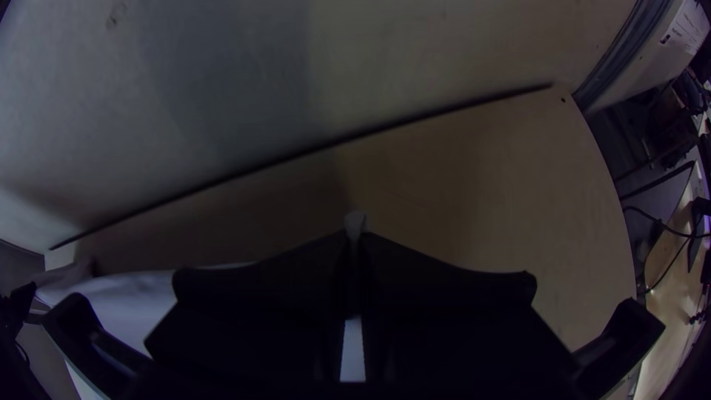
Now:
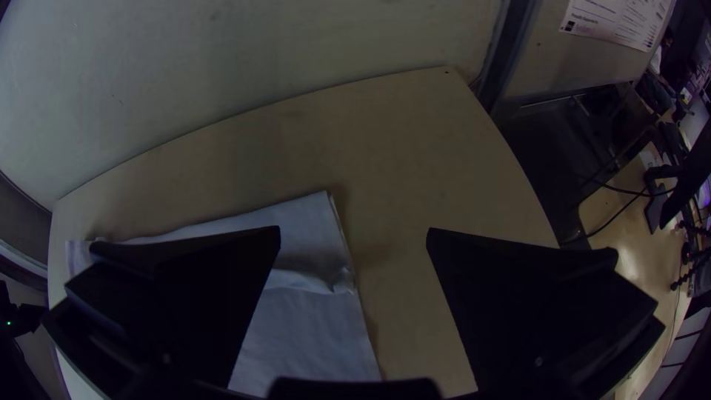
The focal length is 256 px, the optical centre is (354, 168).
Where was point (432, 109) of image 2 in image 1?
[559, 180]
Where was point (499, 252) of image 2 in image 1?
on the gripper
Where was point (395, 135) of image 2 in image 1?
[513, 242]
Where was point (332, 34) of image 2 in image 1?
[409, 31]
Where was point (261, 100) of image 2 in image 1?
[260, 155]
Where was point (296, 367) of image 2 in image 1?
out of view
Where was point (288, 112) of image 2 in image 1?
[317, 190]
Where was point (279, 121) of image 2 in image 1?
[302, 209]
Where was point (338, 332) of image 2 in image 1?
out of view
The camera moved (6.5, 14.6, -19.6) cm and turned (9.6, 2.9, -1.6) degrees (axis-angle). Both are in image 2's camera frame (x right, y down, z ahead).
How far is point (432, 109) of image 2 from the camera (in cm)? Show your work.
In image 1: (559, 180)
Lens distortion: too large to triangulate
Depth ~ 39.1 cm
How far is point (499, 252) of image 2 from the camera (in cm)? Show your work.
In image 1: it moves with the camera, so can't triangulate
Depth ~ 6.1 cm
